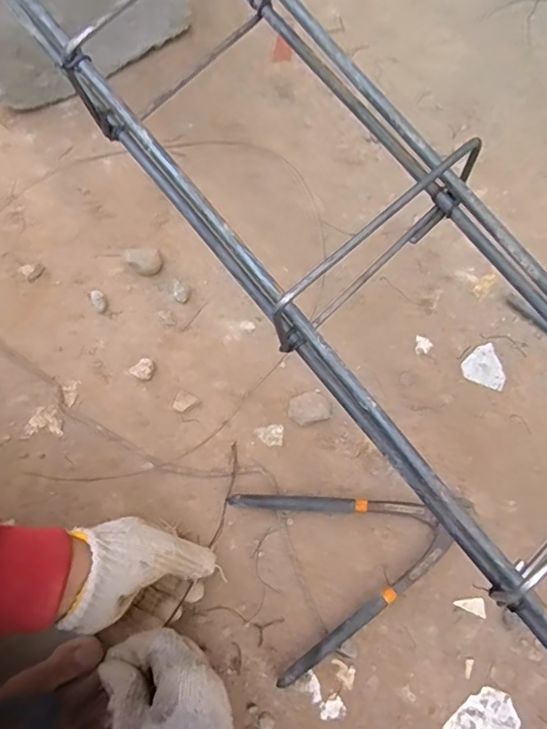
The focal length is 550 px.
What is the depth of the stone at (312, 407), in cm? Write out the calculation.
Edge pixels: (287, 409), (332, 409)
Actual size ≈ 4.3 cm
Apparent size = 332 − 287 = 45 px
Depth = focal length × actual size ÷ apparent size = 550 × 4.3 ÷ 45 = 52.6 cm
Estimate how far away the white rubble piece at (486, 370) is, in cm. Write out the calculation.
Edge pixels: (490, 342), (490, 389)
Actual size ≈ 4.7 cm
Apparent size = 389 − 342 = 47 px
Depth = focal length × actual size ÷ apparent size = 550 × 4.7 ÷ 47 = 55.0 cm
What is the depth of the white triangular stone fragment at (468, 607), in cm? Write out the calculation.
Edge pixels: (453, 602), (486, 617)
Actual size ≈ 3.3 cm
Apparent size = √((486 − 453)² + (617 − 602)²) = 36 px
Depth = focal length × actual size ÷ apparent size = 550 × 3.3 ÷ 36 = 50.4 cm
